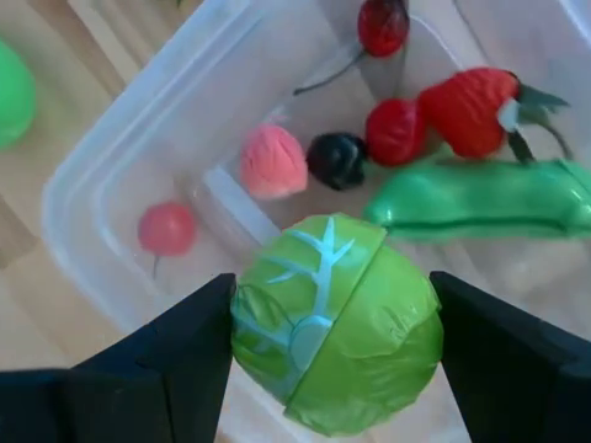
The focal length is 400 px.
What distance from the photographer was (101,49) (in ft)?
0.58

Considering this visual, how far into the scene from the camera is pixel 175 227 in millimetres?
181

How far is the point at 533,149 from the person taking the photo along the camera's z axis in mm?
165

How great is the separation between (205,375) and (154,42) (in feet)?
0.49

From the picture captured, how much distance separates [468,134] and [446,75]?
0.04 m

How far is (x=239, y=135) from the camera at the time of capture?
0.18 metres

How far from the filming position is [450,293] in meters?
0.09

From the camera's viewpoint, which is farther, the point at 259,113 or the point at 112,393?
the point at 259,113

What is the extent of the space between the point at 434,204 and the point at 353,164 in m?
0.03

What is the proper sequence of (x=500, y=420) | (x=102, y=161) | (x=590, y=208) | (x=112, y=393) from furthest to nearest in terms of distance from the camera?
(x=102, y=161)
(x=590, y=208)
(x=500, y=420)
(x=112, y=393)

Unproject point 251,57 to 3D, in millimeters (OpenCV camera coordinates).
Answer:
(-18, -70, 169)

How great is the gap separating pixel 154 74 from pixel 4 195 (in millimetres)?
105

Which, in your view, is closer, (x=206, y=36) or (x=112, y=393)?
(x=112, y=393)

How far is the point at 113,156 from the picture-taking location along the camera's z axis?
0.623ft

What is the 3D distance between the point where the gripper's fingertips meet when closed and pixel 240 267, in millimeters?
98

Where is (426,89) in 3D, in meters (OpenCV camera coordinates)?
(0.054, -0.054, 0.163)

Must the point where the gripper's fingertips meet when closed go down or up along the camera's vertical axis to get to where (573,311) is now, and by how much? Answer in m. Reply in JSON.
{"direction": "down", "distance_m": 0.023}

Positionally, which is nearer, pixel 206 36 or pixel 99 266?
pixel 206 36

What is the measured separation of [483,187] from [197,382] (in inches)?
4.51

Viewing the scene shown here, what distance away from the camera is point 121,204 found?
0.20m

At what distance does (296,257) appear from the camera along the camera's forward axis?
3.62 inches

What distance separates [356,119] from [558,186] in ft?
0.26

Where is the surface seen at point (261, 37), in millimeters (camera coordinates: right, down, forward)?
(-14, -77, 166)

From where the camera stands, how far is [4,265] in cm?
21.7

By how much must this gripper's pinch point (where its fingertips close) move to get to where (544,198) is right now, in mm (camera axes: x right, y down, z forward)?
(72, -26, 24)

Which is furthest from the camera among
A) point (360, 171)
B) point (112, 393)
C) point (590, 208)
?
point (360, 171)

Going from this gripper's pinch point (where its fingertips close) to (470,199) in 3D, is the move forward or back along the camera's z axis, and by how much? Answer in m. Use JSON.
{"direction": "forward", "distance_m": 0.032}
